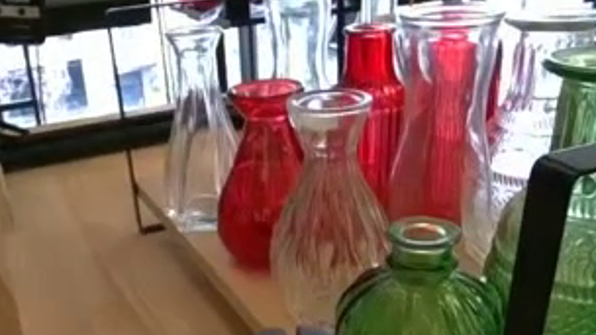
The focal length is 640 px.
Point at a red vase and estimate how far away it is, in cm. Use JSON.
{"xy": [259, 183], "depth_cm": 35.9}
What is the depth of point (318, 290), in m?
0.299
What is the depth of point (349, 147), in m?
0.284
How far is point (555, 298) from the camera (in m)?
0.238
